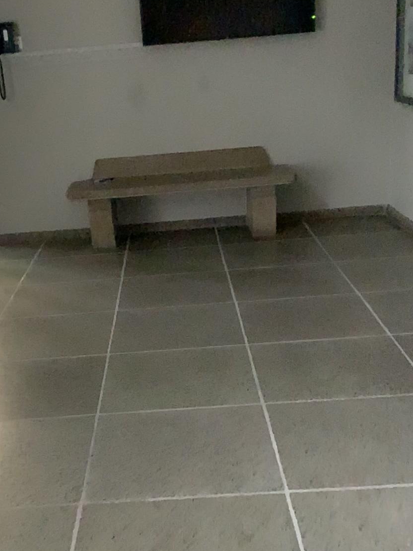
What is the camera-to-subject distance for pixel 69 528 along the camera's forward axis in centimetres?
243

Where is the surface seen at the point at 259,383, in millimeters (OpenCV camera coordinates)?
(230, 473, 3451)

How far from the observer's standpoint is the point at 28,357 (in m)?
3.89

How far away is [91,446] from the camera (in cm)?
296

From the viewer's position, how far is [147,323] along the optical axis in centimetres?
428

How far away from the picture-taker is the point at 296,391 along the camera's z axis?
3358 millimetres

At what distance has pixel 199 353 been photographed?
383cm

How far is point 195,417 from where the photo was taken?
3.17m

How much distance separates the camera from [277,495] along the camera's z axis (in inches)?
101

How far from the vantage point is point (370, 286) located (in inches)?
184
